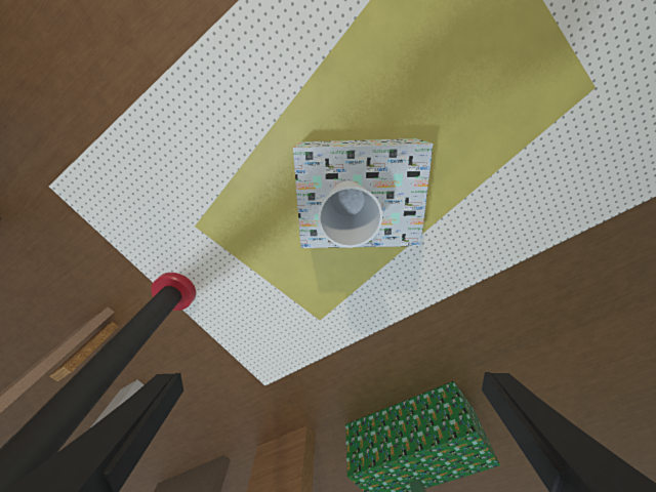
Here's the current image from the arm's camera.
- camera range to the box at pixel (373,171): 41.3 cm
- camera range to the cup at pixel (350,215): 43.8 cm
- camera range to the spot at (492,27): 41.3 cm
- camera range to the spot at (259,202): 53.6 cm
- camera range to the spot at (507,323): 167.6 cm
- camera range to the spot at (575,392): 190.6 cm
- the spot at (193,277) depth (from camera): 61.2 cm
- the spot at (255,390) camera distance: 198.2 cm
